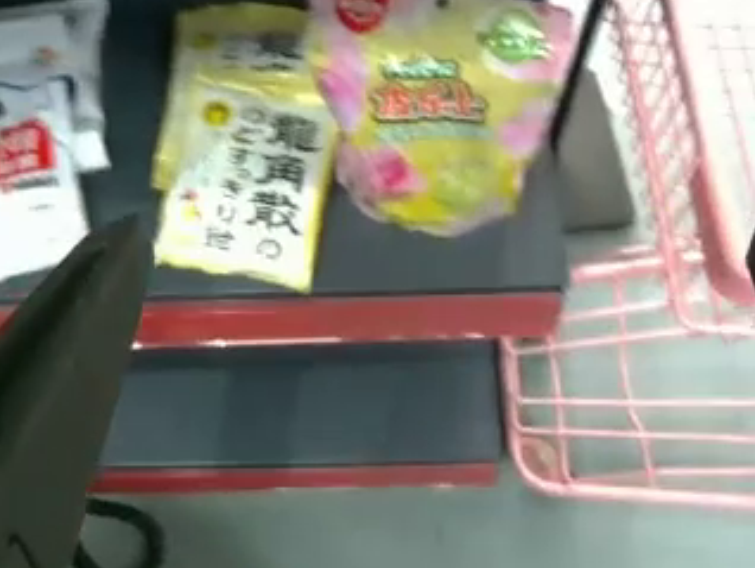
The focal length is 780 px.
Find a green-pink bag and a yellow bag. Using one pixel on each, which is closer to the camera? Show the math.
Green-pink bag: pixel (438, 91), depth ~ 53.4 cm
Yellow bag: pixel (245, 141), depth ~ 65.4 cm
Comparison: 53.4 < 65.4
Answer: green-pink bag
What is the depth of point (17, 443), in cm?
8.3
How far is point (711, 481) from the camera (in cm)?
105.4
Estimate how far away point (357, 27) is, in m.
0.51
